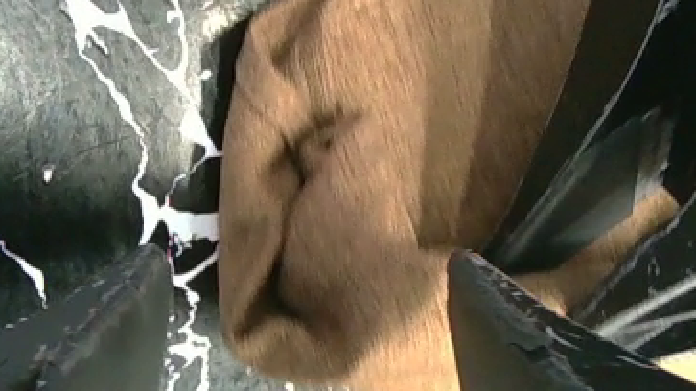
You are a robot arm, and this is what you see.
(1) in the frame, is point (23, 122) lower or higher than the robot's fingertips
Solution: higher
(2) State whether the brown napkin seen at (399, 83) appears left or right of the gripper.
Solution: right
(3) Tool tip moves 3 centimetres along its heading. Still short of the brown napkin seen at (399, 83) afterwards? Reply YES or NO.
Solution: YES
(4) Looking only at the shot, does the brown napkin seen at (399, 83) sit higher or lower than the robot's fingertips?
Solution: higher
